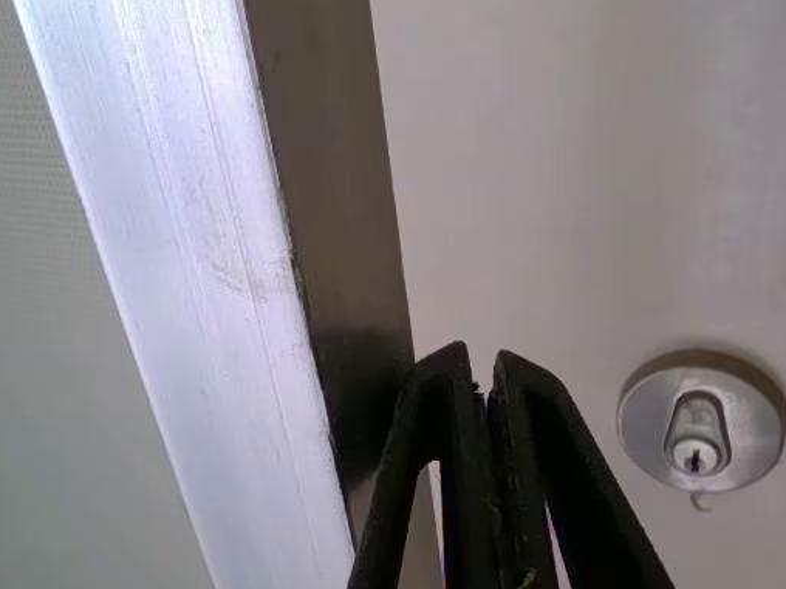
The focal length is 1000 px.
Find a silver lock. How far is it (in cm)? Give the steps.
Pixel: (698, 401)
Edge pixels: (619, 422), (783, 422)
Span in pixels = 783 - 619 = 164 px
Actual span: about 4.7 cm
Depth = focal length * actual span / span in pixels = 1000 * 4.7 / 164 = 28.7 cm
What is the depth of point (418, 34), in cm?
25.8
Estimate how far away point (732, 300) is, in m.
0.27
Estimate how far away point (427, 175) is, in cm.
28.0
